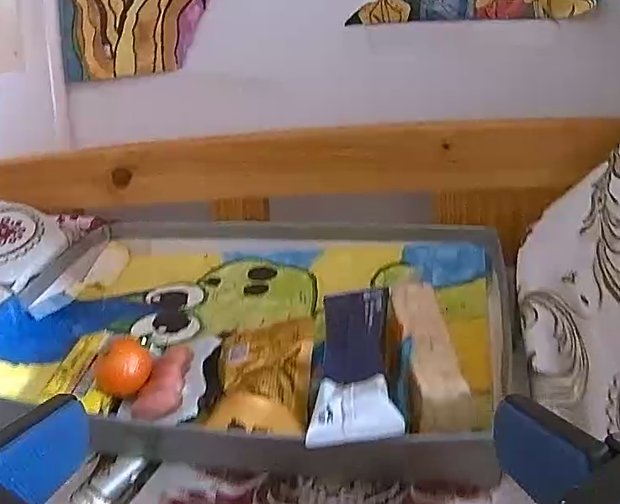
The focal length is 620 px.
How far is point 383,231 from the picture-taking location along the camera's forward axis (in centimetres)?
50.6

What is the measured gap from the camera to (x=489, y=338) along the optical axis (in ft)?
1.299

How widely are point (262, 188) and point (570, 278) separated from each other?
10.57 inches

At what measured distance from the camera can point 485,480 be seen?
27.3 centimetres

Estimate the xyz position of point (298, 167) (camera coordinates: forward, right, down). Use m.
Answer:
(0.517, -0.010, -0.070)

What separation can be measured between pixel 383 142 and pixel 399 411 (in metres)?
0.259

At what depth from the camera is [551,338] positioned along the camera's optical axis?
12.89 inches

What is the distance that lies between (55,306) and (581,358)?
0.377m

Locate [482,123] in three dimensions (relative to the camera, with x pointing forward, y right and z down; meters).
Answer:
(0.485, 0.139, -0.103)

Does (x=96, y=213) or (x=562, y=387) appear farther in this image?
(x=96, y=213)

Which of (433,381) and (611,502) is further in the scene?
(433,381)

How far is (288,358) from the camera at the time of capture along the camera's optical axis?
0.351 meters

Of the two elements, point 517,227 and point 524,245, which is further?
point 517,227

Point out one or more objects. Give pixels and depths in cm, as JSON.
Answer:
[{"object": "pale wafer bar", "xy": [431, 359], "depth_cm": 32.0}, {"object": "grey tray", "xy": [284, 456], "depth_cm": 29.4}, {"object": "pine rail", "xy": [284, 161], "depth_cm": 51.7}, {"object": "dark blue packet", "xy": [352, 355], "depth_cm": 32.9}]

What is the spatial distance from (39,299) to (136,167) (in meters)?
0.147

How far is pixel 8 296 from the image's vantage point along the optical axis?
17.37 inches

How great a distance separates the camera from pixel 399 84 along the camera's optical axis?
549 mm

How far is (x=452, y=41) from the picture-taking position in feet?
1.742
